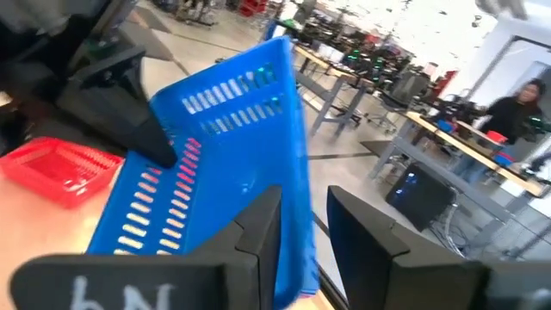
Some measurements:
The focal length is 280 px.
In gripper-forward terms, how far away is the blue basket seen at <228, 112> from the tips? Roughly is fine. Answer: about 5 in
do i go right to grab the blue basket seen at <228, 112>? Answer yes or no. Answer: no
